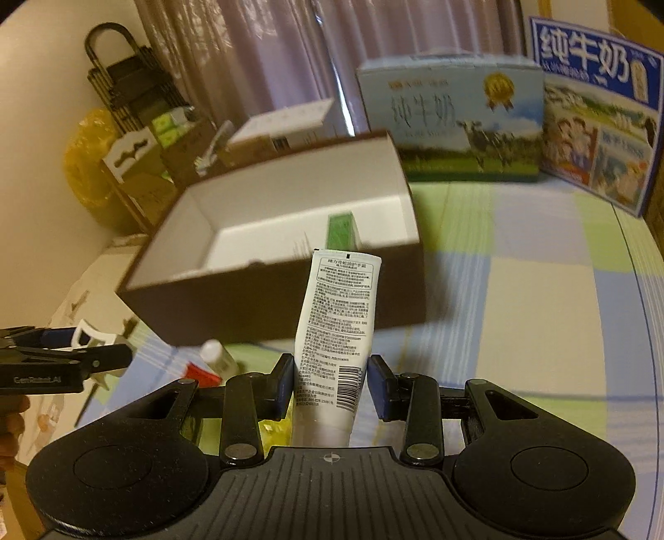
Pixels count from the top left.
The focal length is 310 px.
(1) What's the camera's distance to the spot at [240, 249]?
Solution: 0.48 m
(2) Check which of the spot at [518, 175] and the spot at [392, 401] is farther from the camera.
Solution: The spot at [518, 175]
(3) distance from camera to the spot at [336, 152]?
Solution: 0.41 m
